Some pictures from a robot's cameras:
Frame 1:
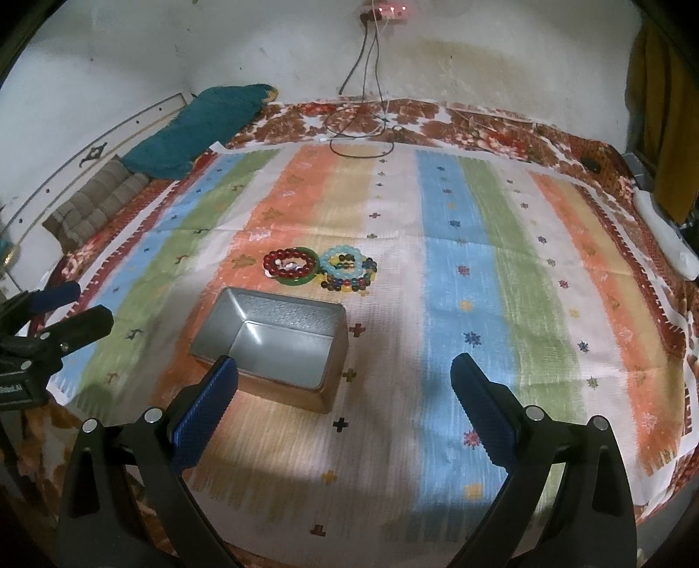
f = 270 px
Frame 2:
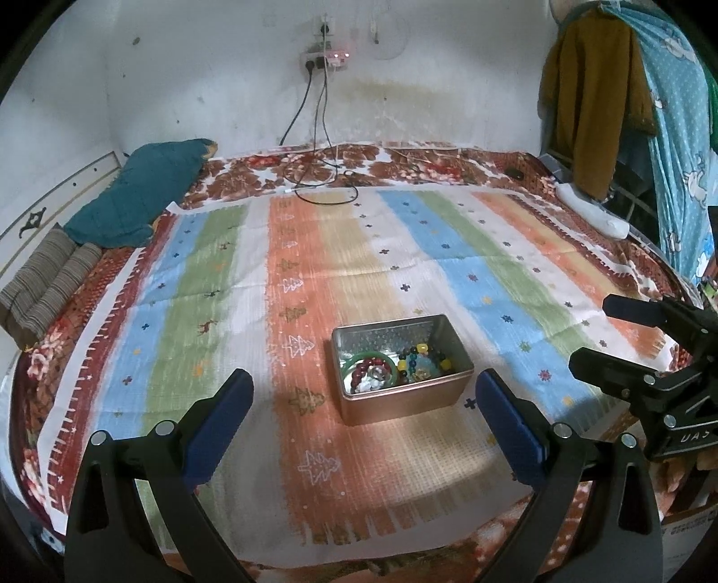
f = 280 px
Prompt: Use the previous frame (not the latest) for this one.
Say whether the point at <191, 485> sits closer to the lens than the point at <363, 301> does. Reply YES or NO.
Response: YES

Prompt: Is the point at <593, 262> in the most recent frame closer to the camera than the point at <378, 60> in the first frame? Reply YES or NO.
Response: YES

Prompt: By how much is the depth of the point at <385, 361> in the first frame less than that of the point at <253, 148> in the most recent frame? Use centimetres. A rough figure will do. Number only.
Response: 67

